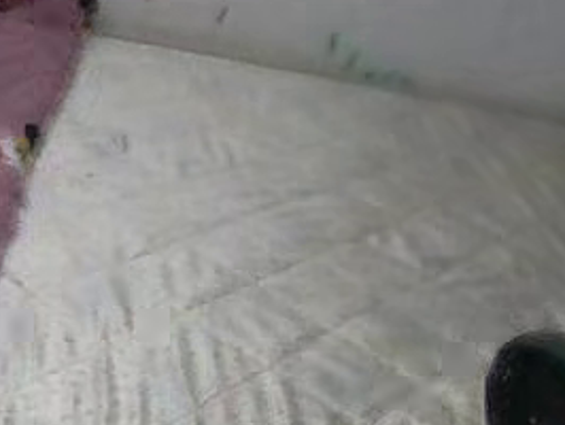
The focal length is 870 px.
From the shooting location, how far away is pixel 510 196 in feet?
3.836

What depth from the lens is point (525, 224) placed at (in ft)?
3.618

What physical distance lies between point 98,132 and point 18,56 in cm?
16.4

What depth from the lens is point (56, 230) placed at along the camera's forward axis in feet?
2.675

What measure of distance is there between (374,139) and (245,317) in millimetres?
534

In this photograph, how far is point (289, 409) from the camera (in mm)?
671

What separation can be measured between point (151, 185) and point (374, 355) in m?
0.327

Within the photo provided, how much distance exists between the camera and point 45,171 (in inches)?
35.91

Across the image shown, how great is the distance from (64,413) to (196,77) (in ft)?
2.491

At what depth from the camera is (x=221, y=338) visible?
2.395 feet

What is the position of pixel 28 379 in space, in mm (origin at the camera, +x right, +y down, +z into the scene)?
(-193, 126, 624)

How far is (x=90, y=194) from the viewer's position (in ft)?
2.933

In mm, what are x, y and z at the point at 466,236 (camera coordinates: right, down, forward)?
(207, 30, 1028)

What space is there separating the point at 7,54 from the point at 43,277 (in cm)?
44.0

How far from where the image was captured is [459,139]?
132.2 cm

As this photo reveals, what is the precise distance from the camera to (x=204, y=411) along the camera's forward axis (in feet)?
2.112

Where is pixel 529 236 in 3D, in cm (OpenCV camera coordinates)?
(29.1, 3.2, 107.4)
